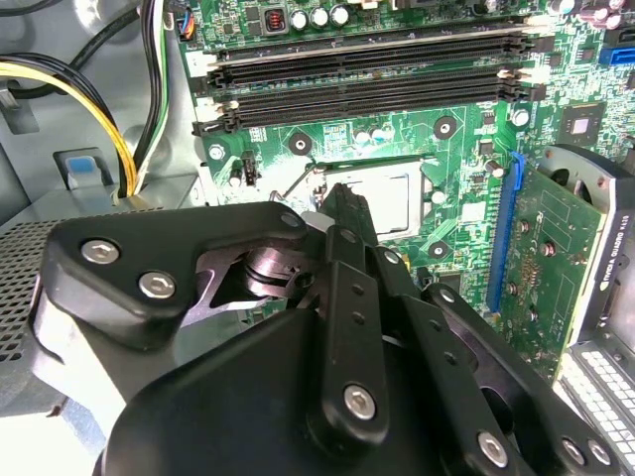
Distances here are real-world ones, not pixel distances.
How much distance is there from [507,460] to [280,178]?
0.169 m

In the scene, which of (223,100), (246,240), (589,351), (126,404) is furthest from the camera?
(589,351)

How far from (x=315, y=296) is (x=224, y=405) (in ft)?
0.138

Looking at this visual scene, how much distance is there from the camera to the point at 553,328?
0.188 meters

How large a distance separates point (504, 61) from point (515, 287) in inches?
4.69

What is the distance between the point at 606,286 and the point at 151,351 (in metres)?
0.182

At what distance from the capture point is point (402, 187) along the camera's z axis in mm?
211

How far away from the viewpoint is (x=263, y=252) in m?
0.109

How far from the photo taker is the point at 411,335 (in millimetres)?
91

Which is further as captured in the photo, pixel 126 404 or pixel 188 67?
pixel 188 67

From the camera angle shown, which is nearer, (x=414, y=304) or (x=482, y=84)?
(x=414, y=304)

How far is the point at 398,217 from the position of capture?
21.9cm

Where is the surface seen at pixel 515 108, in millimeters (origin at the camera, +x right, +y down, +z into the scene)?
(100, -64, 197)

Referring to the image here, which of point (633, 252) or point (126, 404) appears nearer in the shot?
point (126, 404)

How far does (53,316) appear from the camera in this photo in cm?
7.0

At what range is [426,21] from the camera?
175mm

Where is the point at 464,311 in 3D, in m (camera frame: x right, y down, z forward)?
(0.044, 0.023, 0.116)

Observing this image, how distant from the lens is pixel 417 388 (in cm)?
8.1

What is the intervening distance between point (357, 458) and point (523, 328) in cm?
19.1

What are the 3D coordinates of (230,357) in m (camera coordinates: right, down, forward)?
(-0.015, 0.021, 0.069)

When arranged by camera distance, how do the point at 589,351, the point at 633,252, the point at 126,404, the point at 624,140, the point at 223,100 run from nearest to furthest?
the point at 126,404 → the point at 223,100 → the point at 624,140 → the point at 633,252 → the point at 589,351

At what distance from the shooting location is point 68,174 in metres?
0.212

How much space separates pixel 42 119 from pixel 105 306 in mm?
184
